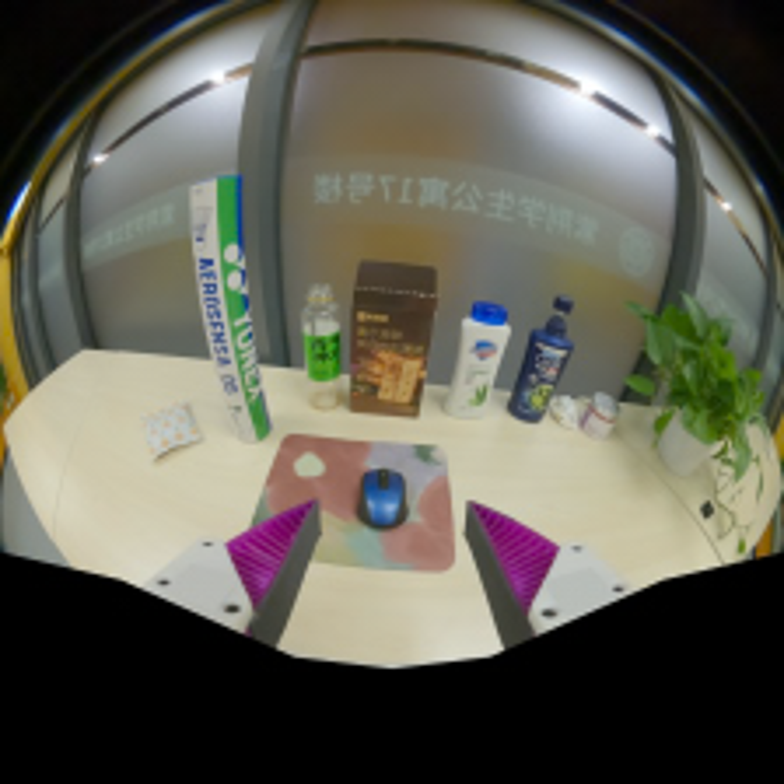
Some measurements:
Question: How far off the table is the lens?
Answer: ~0.350 meters.

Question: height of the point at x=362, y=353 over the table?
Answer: ~0.119 meters.

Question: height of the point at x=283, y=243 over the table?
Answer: ~0.247 meters.

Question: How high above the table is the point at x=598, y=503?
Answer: ~0.000 meters.

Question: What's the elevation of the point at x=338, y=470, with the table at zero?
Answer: ~0.000 meters.

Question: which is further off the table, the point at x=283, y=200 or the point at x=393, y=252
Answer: The point at x=283, y=200.

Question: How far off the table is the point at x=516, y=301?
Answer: ~0.163 meters.

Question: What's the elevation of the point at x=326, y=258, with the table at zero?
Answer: ~0.212 meters.

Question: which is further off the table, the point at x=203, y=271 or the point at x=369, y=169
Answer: The point at x=369, y=169.

